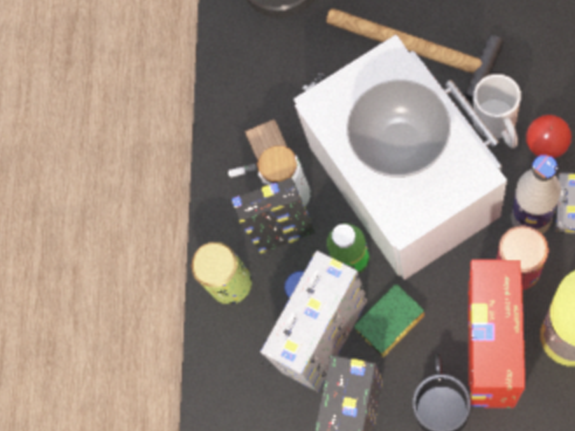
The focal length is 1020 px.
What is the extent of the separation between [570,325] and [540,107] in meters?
0.459

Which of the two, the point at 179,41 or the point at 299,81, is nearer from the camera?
the point at 299,81

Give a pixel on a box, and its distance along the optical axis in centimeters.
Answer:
(315,321), 134.9 centimeters

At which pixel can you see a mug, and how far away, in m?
(497, 102), 1.596 m

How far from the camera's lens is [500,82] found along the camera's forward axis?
5.034ft

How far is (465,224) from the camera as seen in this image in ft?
4.800

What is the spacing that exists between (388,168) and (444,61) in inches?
11.92

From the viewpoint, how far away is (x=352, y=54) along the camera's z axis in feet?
5.452

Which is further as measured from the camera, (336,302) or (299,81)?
(299,81)

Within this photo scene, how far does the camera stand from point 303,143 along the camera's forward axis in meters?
1.628

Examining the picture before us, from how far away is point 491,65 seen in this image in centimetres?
159.7

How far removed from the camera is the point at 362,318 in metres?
1.496

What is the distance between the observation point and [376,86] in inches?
54.80

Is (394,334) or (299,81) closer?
(394,334)

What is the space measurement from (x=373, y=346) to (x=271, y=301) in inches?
6.84

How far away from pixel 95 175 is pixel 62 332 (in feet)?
1.376

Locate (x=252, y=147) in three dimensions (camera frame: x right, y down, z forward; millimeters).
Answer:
(-54, -106, 1586)

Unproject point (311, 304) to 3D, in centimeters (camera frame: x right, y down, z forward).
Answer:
(3.3, 11.8, 135.7)

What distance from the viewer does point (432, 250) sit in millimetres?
1483

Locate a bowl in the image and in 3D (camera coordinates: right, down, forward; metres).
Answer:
(399, 128), at (0.157, -0.123, 1.424)
